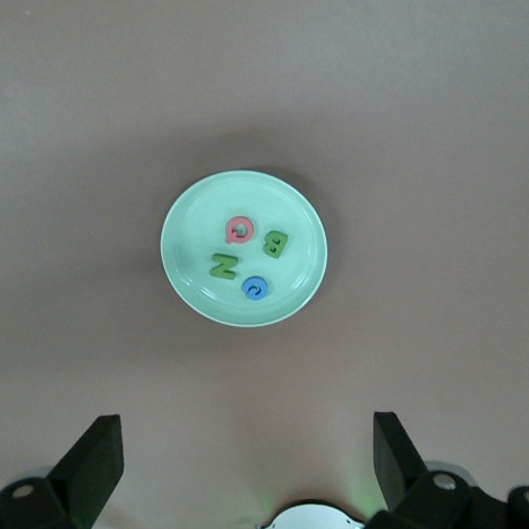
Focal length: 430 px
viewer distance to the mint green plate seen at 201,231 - 52.3 centimetres
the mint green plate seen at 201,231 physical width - 19.7 centimetres
